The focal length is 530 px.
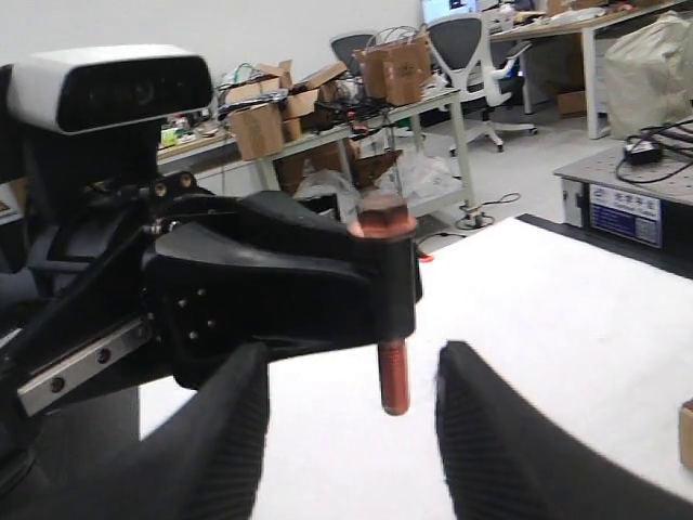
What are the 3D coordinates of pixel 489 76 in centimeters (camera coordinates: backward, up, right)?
(-322.3, 97.3, 83.4)

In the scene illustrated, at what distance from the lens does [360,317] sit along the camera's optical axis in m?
0.150

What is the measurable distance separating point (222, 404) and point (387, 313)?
2.68 inches

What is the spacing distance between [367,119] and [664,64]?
148.8cm

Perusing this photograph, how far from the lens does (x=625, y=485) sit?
0.066 metres

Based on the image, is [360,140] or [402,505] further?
[360,140]

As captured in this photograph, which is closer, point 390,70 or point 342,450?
point 342,450

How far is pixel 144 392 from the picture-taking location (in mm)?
655

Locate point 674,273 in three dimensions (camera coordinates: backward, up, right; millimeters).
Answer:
(-606, -42, 365)

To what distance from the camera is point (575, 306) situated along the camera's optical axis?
595 millimetres

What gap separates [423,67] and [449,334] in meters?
1.924

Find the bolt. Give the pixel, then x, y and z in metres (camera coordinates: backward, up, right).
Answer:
(394, 374), at (-0.153, -0.040, 0.012)

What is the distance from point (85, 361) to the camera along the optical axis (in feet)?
0.501

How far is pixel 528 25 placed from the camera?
10.864 ft

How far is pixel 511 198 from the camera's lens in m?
2.584

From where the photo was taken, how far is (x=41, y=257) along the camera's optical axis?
0.175m

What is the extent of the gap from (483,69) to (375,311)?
334.0 centimetres

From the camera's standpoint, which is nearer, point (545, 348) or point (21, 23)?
point (545, 348)
